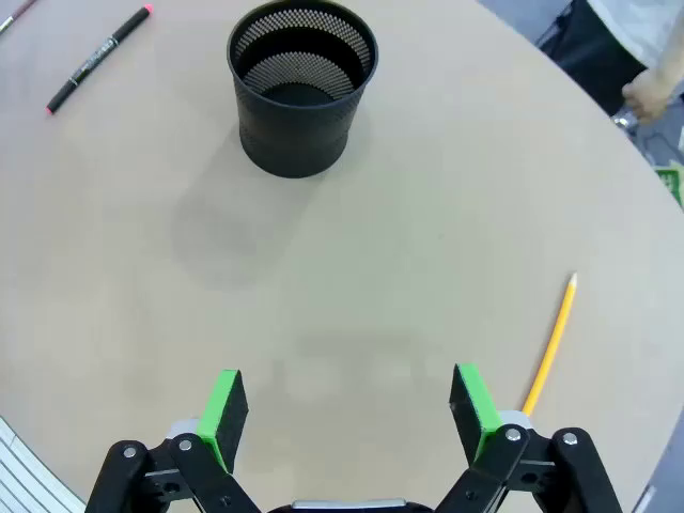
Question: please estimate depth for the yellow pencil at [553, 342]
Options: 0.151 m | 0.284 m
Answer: 0.284 m

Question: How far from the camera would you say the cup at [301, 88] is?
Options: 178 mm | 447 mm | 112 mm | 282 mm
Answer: 282 mm

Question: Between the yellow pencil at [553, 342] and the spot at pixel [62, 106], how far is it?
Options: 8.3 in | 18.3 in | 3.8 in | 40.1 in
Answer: 18.3 in

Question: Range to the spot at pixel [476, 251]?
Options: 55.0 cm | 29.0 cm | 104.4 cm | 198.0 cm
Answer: 29.0 cm

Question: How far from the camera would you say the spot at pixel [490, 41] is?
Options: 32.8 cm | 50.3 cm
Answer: 32.8 cm

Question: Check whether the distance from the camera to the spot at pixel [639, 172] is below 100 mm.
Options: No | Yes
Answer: No

